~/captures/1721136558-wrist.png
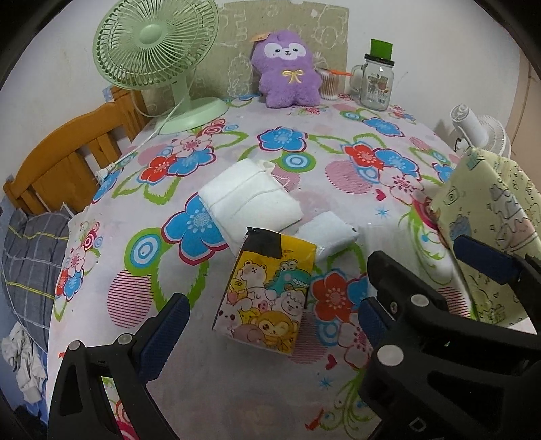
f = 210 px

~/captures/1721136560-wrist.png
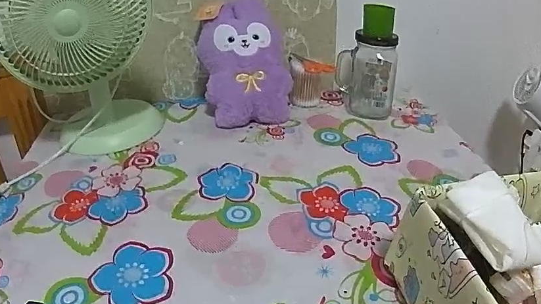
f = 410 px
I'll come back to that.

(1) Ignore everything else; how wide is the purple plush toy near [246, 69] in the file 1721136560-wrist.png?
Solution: ~134 millimetres
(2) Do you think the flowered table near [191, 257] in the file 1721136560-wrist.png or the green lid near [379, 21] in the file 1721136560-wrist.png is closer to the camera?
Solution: the flowered table
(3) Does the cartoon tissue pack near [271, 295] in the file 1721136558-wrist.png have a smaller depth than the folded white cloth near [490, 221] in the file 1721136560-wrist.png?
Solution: yes
